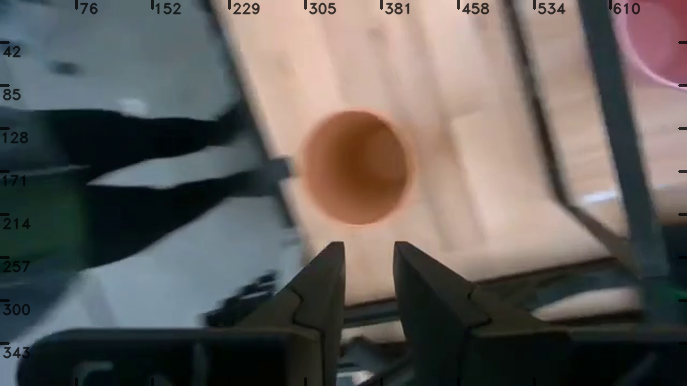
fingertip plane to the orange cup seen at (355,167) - 0.230 meters
